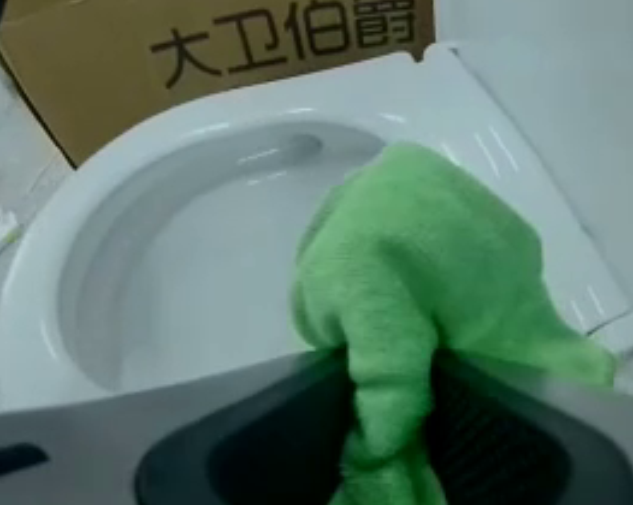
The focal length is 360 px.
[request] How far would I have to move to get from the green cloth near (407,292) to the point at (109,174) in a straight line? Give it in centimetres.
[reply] 33.0cm
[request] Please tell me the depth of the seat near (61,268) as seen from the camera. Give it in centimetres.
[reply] 28.5cm
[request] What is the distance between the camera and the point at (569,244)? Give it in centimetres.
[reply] 16.9cm
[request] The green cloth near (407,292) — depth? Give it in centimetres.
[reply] 10.4cm
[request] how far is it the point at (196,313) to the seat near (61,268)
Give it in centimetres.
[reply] 13.0cm
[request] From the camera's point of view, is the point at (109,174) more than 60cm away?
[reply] no
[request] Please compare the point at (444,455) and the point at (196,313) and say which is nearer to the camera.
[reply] the point at (444,455)
